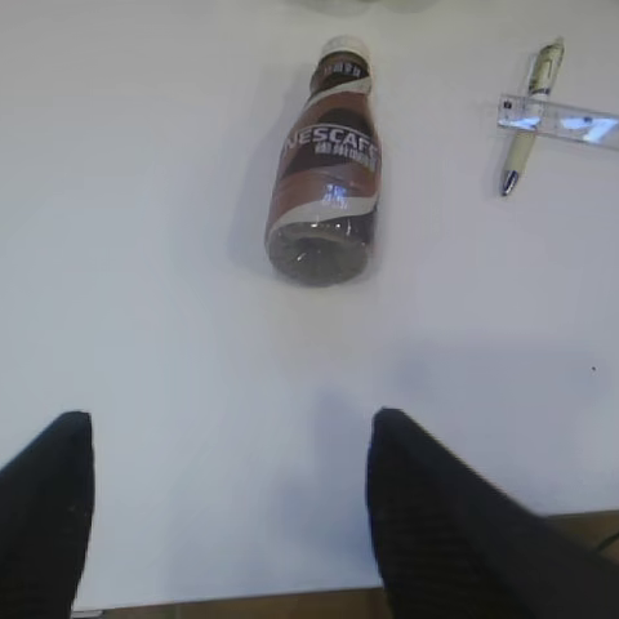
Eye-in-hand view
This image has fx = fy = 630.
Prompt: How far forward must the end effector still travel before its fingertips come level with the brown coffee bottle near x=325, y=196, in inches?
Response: Approx. 8.4 in.

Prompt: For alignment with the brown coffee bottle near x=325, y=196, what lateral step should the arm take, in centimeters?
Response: Right: 5.0 cm.

